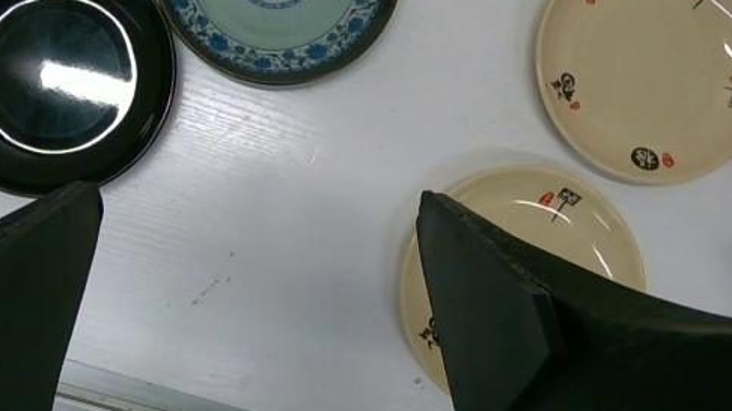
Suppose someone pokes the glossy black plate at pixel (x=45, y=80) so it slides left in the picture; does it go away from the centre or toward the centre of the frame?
Away from the centre.
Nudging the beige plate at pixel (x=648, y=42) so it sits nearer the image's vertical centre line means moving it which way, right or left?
Left.
